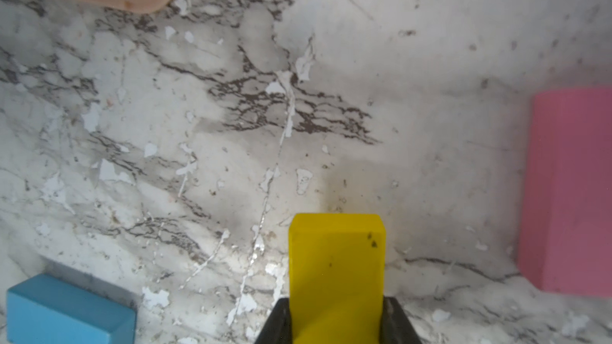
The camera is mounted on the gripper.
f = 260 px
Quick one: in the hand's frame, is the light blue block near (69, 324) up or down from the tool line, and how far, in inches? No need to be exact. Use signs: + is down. 1
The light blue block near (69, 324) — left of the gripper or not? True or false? True
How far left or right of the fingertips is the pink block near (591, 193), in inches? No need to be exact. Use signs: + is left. -3
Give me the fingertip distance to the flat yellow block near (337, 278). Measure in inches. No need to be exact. 1
